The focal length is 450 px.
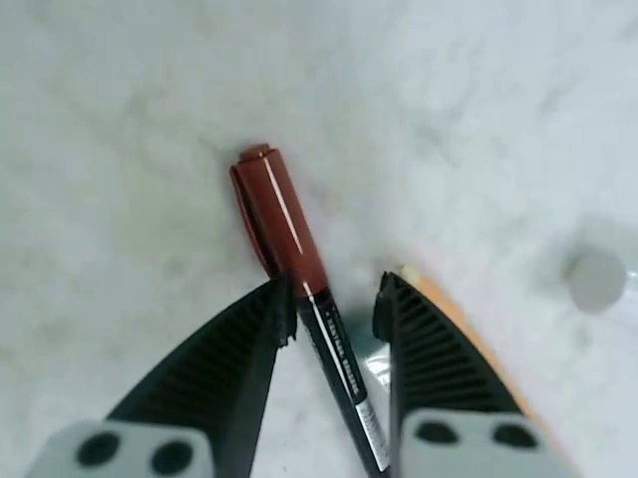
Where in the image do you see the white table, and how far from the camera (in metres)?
(121, 119), 0.130 metres

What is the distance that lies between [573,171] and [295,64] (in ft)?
0.32

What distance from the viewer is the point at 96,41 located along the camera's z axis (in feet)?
0.41

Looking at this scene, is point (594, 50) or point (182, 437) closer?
point (182, 437)

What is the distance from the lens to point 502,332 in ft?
0.53

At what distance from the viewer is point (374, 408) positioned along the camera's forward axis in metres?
0.16

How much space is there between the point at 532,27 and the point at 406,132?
0.05 metres

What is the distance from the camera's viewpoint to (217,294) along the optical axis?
0.14 metres

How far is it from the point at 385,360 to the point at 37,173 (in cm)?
12.2

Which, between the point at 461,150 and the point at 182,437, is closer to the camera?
the point at 182,437

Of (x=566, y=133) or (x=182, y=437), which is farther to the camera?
(x=566, y=133)

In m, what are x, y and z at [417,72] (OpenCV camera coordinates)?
(0.027, -0.051, 0.137)

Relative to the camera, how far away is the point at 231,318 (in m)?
0.12

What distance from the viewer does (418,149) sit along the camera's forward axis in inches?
5.61

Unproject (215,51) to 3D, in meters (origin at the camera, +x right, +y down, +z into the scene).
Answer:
(-0.033, -0.054, 0.129)

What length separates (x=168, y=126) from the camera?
0.434ft

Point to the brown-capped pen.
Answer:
(281,220)

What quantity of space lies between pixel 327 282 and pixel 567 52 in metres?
0.10

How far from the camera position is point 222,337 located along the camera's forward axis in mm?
109
